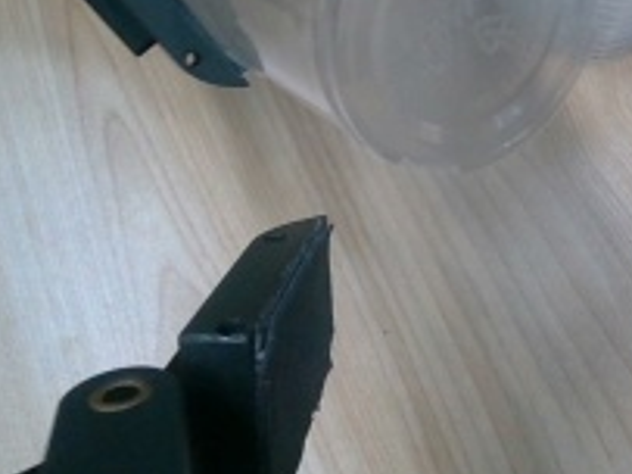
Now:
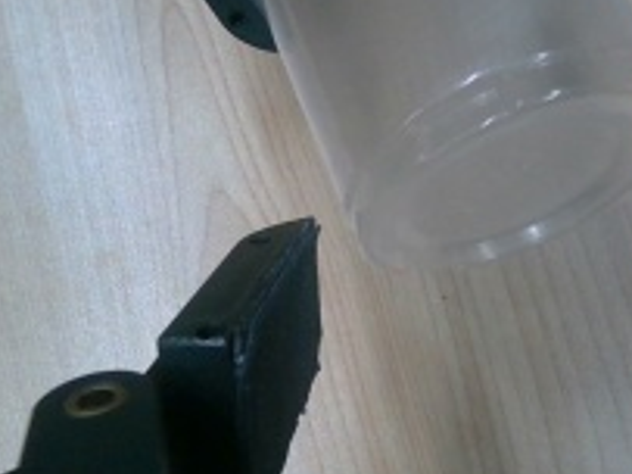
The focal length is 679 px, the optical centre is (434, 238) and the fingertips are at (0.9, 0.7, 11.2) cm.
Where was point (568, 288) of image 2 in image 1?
[499, 307]
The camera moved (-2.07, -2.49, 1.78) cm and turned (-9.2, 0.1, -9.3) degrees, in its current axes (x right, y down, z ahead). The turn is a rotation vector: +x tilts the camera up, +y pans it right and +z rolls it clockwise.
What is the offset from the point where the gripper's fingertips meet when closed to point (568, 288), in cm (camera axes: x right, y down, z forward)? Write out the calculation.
Match in image 1: (499, 307)
Lens distortion: small
Without the rotation = (499, 307) rotated by (9.2, -0.1, 9.3) degrees = (494, 208)
Shift in y = 208 - 288 = -80 px
Pixels from centre = 208 - 238 = -30 px
Depth = (focal length * move down - pixels from centre * move ahead) / shift = (679 * (-2.49) - (-30) * 1.78) / (-80) = (-1690.71 - (-53.4)) / (-80) = -1637.31 / (-80) = 20.5 cm
Right of the camera = (x - centre x) * depth / focal length = (568 - 434) * 20.5 / 679 = 4.0 cm
Down from the camera = (y - centre y) * depth / focal length = (288 - 238) * 20.5 / 679 = 1.5 cm
Offset = (right, down, depth) - fingertips = (4.0, 1.5, 20.5) - (0.9, 0.7, 11.2) = (3.1, 0.8, 9.3) cm
Between the fingers? no
